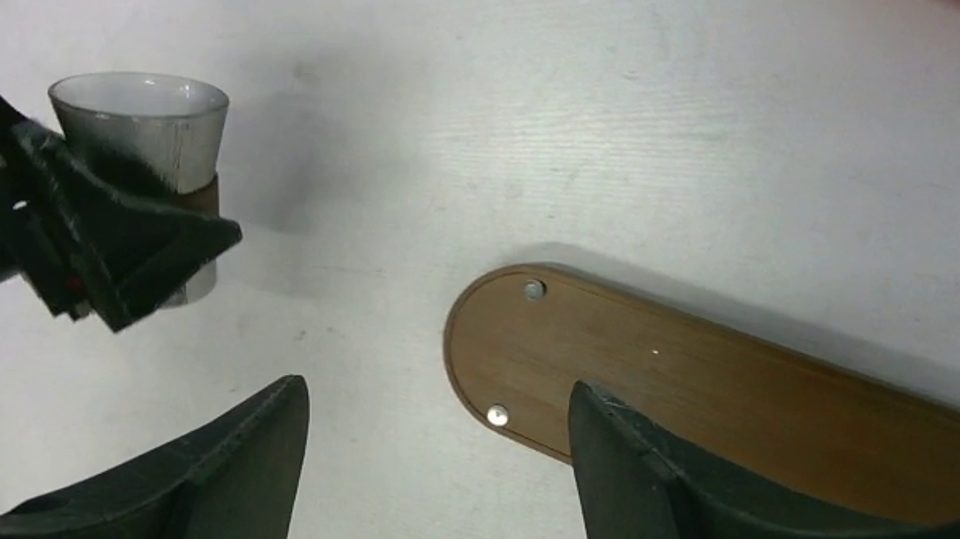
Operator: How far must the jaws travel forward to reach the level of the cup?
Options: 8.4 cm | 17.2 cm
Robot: 17.2 cm
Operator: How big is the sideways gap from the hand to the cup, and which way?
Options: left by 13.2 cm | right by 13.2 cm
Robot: left by 13.2 cm
